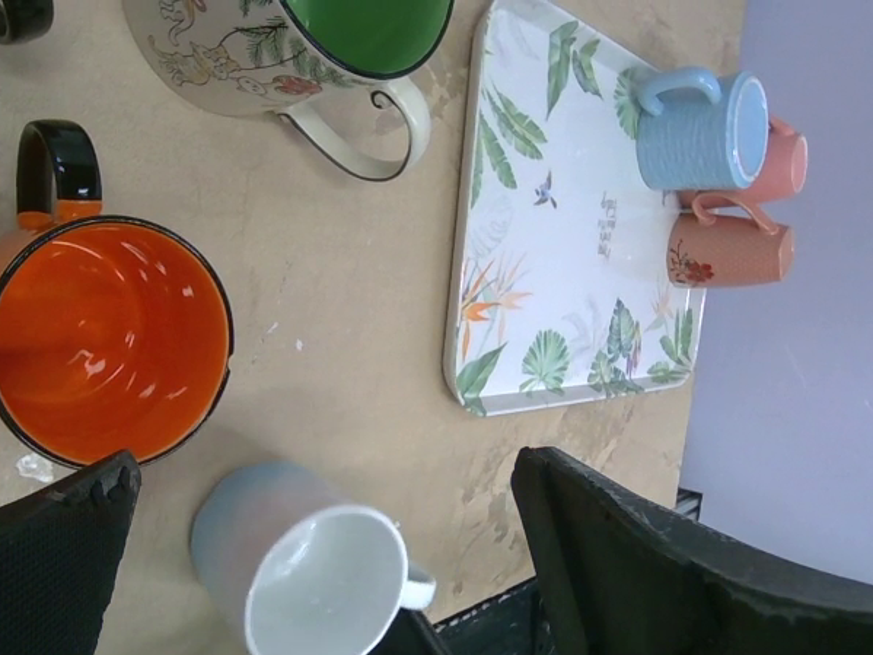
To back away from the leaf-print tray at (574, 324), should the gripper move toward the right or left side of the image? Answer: Left
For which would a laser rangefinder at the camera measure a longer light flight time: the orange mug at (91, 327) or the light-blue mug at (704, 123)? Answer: The light-blue mug
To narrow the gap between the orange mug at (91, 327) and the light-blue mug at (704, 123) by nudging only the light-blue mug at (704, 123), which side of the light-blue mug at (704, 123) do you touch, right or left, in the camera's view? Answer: Right
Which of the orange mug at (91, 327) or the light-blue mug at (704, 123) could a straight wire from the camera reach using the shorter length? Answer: The orange mug
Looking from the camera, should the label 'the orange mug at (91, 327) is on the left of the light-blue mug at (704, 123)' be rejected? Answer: No
